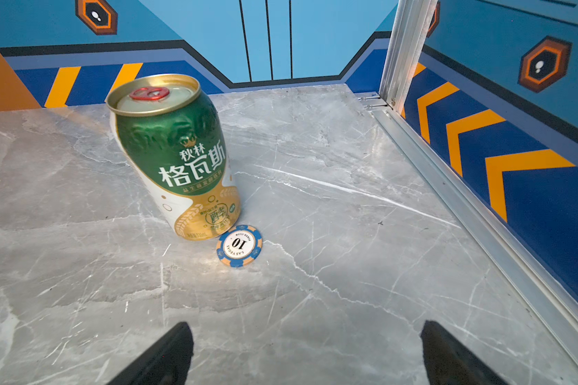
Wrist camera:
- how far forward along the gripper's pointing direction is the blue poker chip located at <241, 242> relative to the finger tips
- approximately 4.4 inches
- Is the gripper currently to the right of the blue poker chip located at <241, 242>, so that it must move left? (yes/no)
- yes
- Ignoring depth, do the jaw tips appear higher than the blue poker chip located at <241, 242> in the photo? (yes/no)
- no
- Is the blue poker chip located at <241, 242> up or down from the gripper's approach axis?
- down
